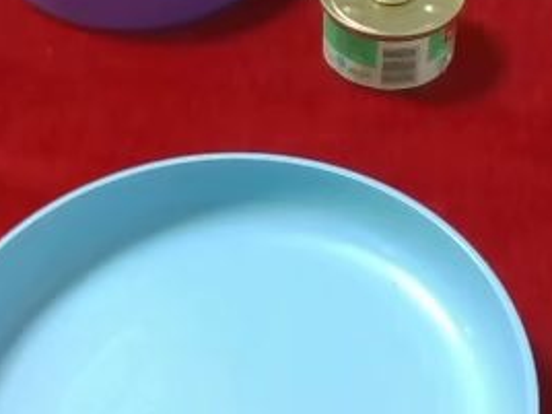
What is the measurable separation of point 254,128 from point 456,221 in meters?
0.10

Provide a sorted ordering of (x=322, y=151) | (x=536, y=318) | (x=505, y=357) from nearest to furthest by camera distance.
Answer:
(x=505, y=357) < (x=536, y=318) < (x=322, y=151)

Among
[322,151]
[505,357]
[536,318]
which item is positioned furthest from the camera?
[322,151]

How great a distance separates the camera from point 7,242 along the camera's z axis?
0.46 metres

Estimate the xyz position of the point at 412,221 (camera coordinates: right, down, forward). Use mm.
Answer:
(51, 5, 469)

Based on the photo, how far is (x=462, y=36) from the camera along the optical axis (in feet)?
1.92

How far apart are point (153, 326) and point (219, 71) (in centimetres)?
14.8

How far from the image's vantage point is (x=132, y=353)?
463 mm

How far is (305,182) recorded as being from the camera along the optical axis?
0.49 metres

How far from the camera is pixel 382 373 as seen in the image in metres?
0.45

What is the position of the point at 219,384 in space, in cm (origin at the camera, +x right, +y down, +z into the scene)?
(-2.0, 6.3, 45.3)

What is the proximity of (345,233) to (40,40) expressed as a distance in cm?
19.3

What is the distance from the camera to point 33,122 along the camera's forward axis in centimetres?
55.1

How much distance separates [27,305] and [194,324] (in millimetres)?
62

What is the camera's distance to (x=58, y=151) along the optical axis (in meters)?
0.54

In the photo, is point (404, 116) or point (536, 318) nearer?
point (536, 318)

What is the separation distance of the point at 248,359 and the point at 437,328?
70 mm

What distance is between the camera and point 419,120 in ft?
1.80

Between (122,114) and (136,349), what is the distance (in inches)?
5.11

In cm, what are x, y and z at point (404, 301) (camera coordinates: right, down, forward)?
(4.8, 3.5, 47.0)

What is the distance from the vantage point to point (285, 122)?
0.55 meters

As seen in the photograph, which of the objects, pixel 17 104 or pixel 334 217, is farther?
pixel 17 104
